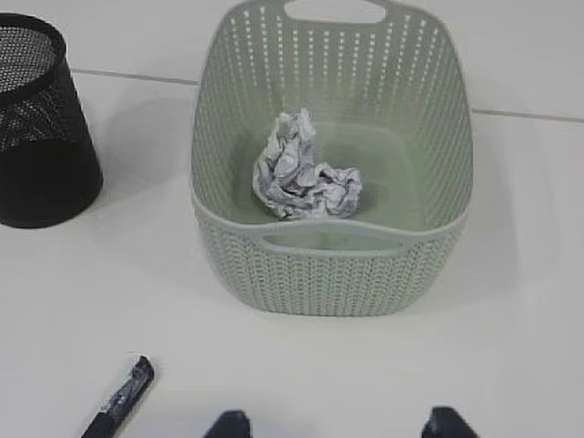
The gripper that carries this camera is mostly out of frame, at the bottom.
| the basket at x=381, y=84 forward separation from the fingertips along the gripper's axis | 15.8 in. |
| fingertip centering move for the basket at x=381, y=84 | 1.7 in right and 0.3 in up. |
